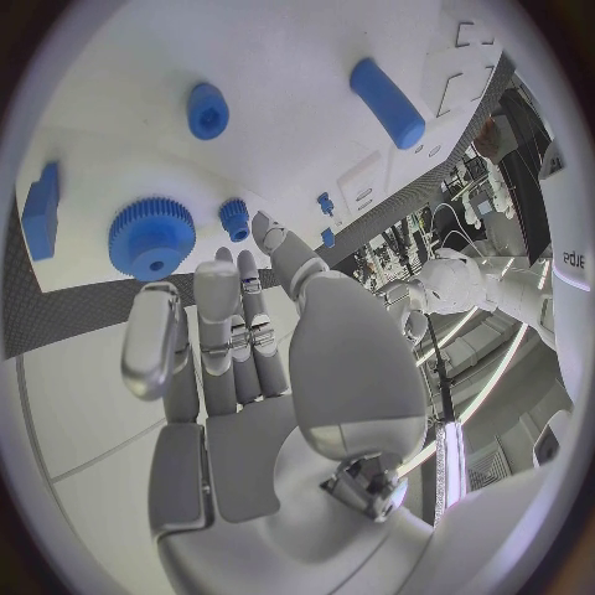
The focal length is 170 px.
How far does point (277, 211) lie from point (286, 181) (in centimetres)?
3.6

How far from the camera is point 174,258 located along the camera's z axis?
0.100 m

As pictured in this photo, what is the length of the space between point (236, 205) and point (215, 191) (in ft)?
0.064

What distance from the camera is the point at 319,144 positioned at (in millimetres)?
104

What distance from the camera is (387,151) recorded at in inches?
5.40

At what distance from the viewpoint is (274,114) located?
2.72 inches

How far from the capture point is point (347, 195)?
0.182 metres

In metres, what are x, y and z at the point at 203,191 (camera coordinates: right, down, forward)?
(-0.058, -0.056, 0.094)

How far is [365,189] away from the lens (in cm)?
18.6

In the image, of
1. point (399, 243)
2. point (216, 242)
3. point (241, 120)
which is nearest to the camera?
point (241, 120)

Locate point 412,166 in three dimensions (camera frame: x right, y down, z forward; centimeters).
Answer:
(17.4, -15.2, 17.8)

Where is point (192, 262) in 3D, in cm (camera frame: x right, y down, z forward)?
(-10.4, -3.0, 15.7)

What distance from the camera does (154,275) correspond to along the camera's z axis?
0.321ft

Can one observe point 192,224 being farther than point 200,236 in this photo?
No

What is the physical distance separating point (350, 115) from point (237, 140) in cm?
7.9

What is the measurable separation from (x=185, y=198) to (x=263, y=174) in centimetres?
5.6

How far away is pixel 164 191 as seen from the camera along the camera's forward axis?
2.92 inches

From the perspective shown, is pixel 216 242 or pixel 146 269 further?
pixel 216 242

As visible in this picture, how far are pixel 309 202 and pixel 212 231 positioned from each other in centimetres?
10.6

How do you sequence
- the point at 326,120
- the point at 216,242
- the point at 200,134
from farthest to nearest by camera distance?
1. the point at 216,242
2. the point at 326,120
3. the point at 200,134

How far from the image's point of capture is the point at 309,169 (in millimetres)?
126

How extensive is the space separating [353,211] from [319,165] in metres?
0.131

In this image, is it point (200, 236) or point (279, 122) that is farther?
point (200, 236)
